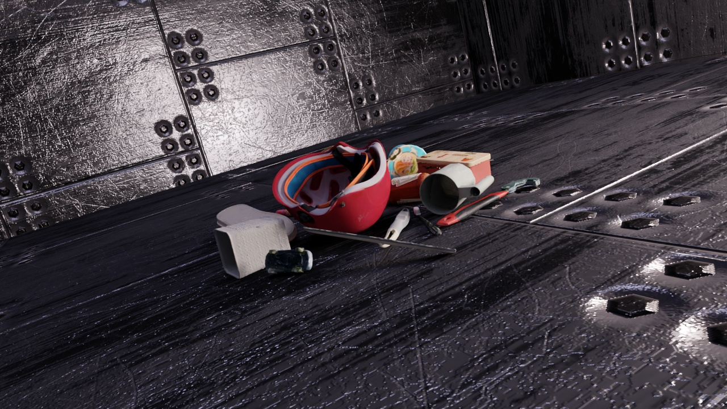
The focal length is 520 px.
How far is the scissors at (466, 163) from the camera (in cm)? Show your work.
Edges: (447, 163), (490, 163)
Real size parallel to the image plane ~ 10.9 cm
Size in pixels = 490 - 447 = 43 px
Distance = focal length * real size / size in pixels = 520 * 10.9 / 43 = 131.8 cm
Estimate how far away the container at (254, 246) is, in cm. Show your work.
Edges: (219, 256), (288, 237)
Real size parallel to the image plane ~ 13.6 cm
Size in pixels = sqrt((288 - 219)**2 + (256 - 237)**2) = 72 px
Distance = focal length * real size / size in pixels = 520 * 13.6 / 72 = 98.2 cm
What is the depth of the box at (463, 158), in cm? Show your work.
Edges: (417, 163), (490, 168)
Real size parallel to the image plane ~ 17.2 cm
Size in pixels = sqrt((490 - 417)**2 + (168 - 163)**2) = 73 px
Distance = focal length * real size / size in pixels = 520 * 17.2 / 73 = 122.5 cm
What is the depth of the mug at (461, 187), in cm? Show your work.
Edges: (429, 210), (490, 173)
Real size parallel to the image plane ~ 14.2 cm
Size in pixels = sqrt((490 - 429)**2 + (210 - 173)**2) = 71 px
Distance = focal length * real size / size in pixels = 520 * 14.2 / 71 = 104.0 cm
